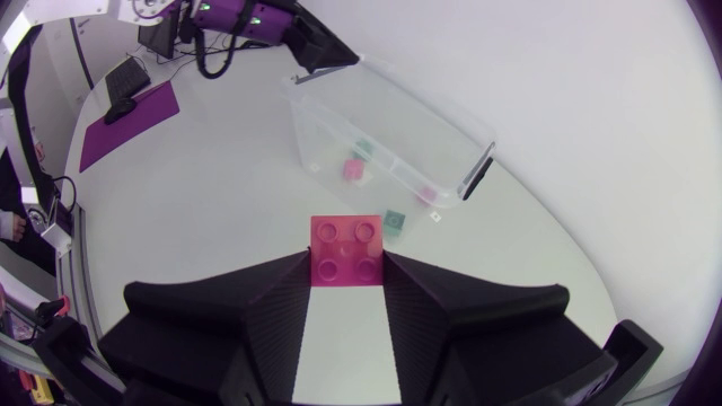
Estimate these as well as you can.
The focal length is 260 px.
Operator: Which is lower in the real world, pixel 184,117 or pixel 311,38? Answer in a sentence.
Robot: It's pixel 184,117.
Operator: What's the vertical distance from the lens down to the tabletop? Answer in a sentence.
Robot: It's 35.4 centimeters up.
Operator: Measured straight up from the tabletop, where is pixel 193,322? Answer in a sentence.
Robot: Its height is 30.6 centimeters.
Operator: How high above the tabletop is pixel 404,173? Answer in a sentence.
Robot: It's 17.2 centimeters up.
